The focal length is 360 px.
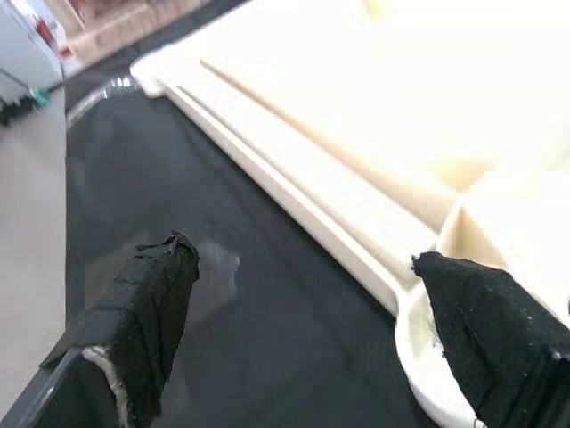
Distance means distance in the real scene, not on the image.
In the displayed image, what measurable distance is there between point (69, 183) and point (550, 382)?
41.0cm

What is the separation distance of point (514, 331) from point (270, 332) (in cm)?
12.9

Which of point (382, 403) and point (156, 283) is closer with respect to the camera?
point (156, 283)

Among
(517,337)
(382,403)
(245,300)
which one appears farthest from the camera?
(245,300)

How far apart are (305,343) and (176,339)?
0.325 feet

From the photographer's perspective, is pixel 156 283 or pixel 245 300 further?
pixel 245 300

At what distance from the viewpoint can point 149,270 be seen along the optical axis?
78 millimetres

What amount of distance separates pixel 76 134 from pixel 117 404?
0.467 metres

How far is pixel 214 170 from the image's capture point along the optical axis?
286mm

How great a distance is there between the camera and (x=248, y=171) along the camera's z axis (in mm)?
261

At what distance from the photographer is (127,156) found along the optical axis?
1.180 feet

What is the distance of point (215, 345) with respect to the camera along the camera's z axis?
0.608 feet

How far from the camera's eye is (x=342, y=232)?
0.182 meters

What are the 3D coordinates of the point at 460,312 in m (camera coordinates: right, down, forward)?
(0.039, 0.022, 0.082)

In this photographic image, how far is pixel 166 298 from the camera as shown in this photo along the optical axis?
77mm

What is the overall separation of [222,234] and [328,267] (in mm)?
80

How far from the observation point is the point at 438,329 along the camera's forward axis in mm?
90

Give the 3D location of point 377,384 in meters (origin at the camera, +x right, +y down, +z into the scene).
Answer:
(0.036, 0.068, 0.147)

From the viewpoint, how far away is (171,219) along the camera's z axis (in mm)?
268

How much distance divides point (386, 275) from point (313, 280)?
41 millimetres

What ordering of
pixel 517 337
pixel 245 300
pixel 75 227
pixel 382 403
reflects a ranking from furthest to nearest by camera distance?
1. pixel 75 227
2. pixel 245 300
3. pixel 382 403
4. pixel 517 337

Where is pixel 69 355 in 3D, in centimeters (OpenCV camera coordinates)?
(-3.4, 2.2, 5.7)

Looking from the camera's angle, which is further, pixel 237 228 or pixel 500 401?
pixel 237 228
